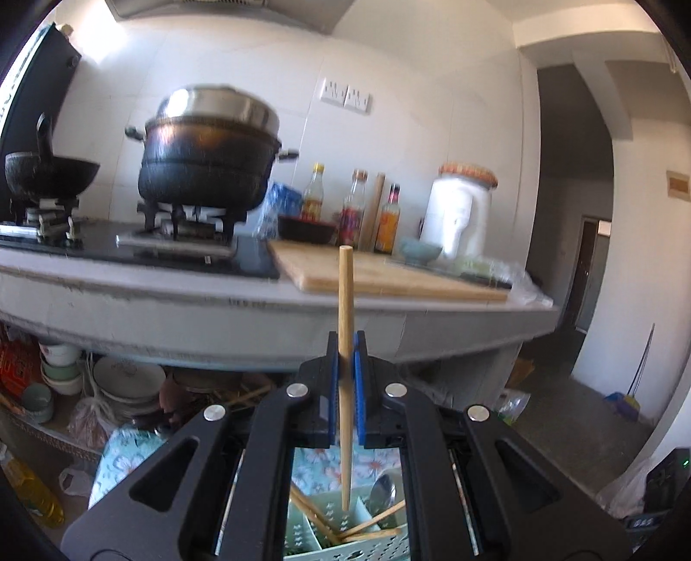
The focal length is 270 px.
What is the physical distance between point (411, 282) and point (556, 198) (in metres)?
4.850

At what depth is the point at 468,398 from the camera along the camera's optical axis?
1.976ft

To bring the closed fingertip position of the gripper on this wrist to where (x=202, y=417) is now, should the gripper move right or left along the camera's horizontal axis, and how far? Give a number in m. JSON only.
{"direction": "left", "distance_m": 0.044}

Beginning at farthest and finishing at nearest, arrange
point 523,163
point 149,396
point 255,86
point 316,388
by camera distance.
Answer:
point 523,163, point 255,86, point 149,396, point 316,388

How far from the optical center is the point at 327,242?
65.8 cm

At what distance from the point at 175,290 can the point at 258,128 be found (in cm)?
30.1

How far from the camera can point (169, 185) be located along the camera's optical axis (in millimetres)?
324

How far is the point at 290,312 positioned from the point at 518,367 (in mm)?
1115

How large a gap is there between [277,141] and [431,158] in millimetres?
707

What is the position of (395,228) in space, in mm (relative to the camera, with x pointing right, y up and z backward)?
(162, 153, -864)

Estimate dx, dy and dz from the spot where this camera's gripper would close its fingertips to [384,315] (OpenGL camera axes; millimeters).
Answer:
(45, -13, -179)

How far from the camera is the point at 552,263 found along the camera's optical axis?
139.08 inches

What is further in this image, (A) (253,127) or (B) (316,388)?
(A) (253,127)

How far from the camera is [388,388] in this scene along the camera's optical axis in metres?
0.083

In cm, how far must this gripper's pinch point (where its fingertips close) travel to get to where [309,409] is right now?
5.6

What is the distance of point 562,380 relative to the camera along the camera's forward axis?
5.448 ft

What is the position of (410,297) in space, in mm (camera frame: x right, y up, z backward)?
(87, -31, -356)

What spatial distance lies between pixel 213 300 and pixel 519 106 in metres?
1.756

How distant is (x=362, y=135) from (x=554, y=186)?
4562 mm

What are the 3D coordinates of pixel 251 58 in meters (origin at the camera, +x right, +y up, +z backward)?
(-0.306, 0.695, -0.601)

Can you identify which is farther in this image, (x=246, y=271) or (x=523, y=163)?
(x=523, y=163)

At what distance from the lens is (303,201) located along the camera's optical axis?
737mm

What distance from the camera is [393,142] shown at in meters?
0.855

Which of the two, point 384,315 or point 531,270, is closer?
point 384,315

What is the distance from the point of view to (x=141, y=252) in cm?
28.5

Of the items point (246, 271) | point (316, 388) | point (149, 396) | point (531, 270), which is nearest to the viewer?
point (316, 388)

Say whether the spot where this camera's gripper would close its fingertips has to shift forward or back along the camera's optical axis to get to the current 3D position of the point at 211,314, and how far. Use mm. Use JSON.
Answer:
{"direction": "forward", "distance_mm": 100}
